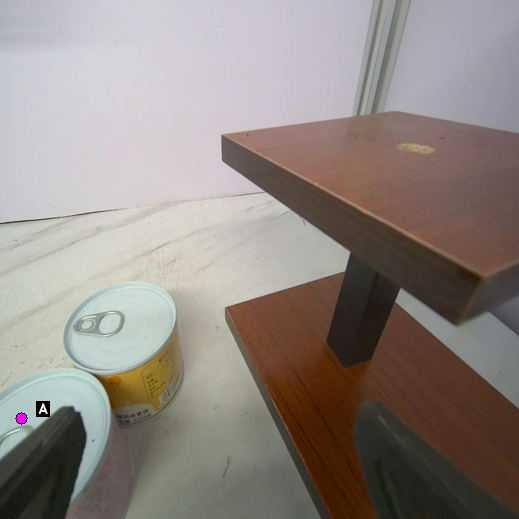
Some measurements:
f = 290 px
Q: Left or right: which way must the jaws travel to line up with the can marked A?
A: left
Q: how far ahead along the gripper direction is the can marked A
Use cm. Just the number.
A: 3.7
